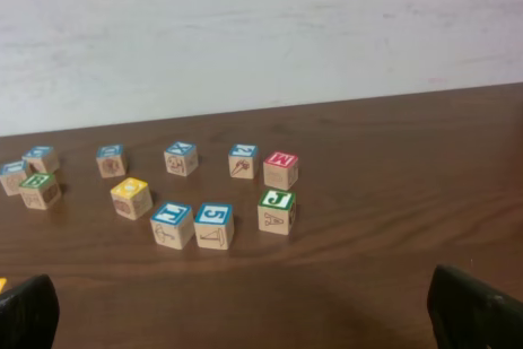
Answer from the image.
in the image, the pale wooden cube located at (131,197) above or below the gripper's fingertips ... Above
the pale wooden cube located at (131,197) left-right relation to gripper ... Left
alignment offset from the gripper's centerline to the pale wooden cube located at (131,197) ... 0.107 m to the left, 0.109 m down
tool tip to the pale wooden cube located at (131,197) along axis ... 0.258 m
